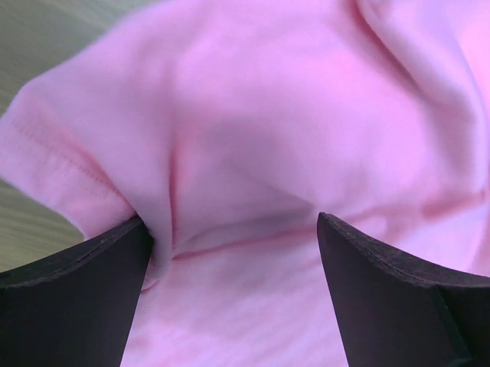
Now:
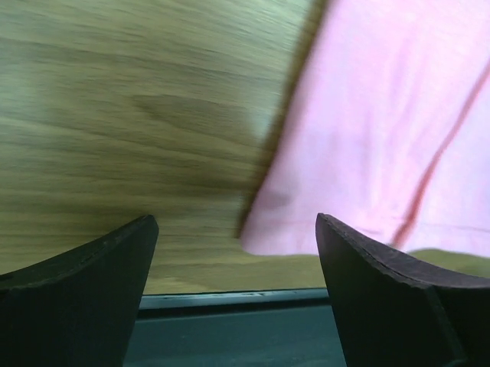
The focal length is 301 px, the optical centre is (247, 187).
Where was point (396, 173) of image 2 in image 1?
out of view
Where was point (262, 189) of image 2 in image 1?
out of view
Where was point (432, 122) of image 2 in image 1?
hidden
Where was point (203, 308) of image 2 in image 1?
out of view
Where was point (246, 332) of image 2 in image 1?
out of view
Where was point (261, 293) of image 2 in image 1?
out of view
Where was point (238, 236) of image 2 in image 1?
out of view
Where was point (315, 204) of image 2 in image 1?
out of view
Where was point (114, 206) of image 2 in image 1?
out of view
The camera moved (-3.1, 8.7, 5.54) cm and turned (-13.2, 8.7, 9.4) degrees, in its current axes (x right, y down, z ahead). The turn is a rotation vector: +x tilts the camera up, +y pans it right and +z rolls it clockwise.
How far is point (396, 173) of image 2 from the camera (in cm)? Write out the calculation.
Same point in image 1: out of view, so can't triangulate
Estimated depth ≈ 19.0 cm
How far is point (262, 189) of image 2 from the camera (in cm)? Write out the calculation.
Same point in image 1: out of view, so can't triangulate
Estimated depth ≈ 16.2 cm
